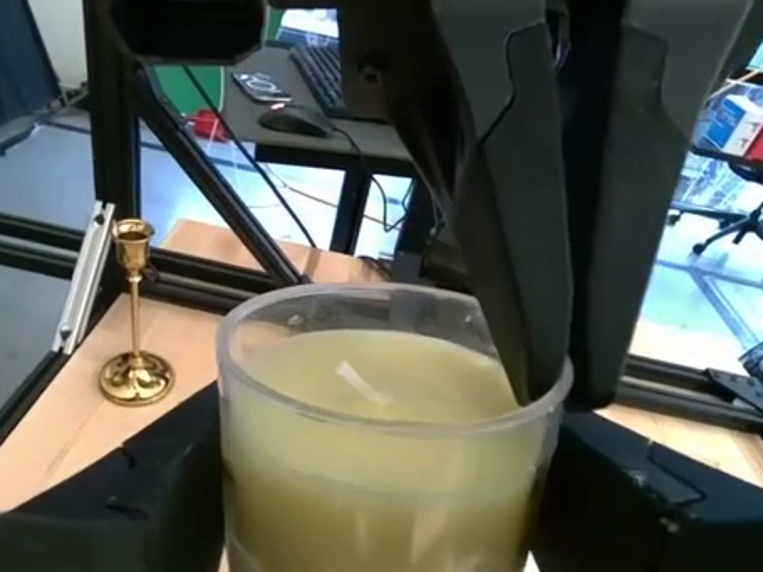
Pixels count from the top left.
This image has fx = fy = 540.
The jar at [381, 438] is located 4.6 centimeters from the end effector's fingertips.
